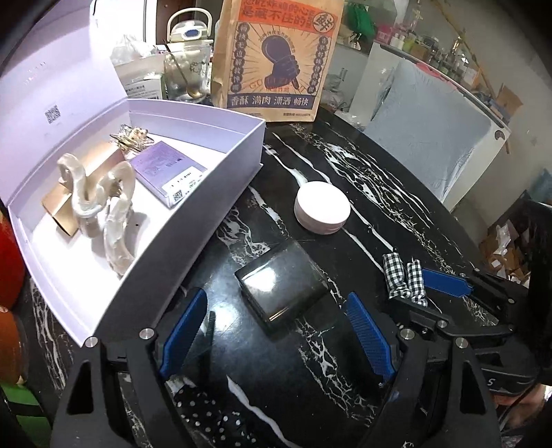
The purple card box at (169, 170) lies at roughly 177 mm from the camera.
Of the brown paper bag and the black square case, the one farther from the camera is the brown paper bag.
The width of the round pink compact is 48 mm.
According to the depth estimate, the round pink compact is 175 mm from the camera.
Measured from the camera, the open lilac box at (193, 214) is 127 mm away.
